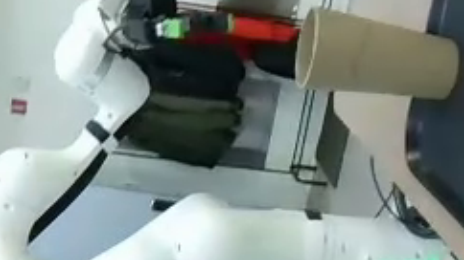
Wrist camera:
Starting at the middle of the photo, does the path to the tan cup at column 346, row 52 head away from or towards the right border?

Towards.

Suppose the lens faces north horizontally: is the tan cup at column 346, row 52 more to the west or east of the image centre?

East.

